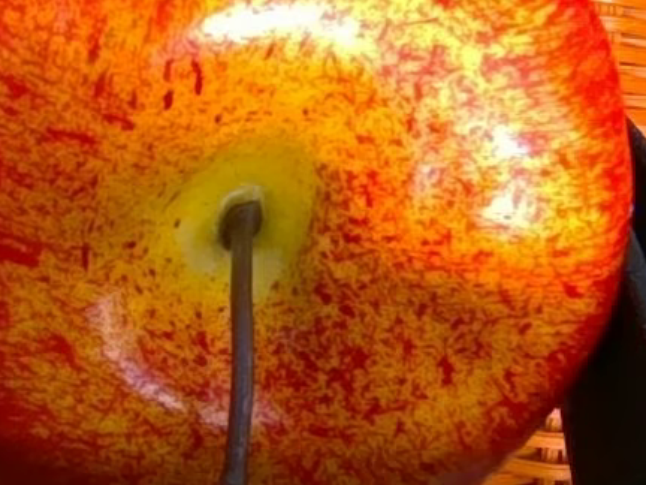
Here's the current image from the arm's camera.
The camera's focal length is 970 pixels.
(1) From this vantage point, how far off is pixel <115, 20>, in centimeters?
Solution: 7.1 centimeters or so.
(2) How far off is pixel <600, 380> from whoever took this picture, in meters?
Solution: The depth is 0.098 meters.
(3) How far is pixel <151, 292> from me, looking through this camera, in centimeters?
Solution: Depth: 7.7 centimeters.
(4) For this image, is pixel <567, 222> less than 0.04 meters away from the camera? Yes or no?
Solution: No
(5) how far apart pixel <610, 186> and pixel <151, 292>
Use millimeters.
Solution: About 40 millimeters.
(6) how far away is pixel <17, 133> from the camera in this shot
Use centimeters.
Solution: Its depth is about 7.2 centimeters.
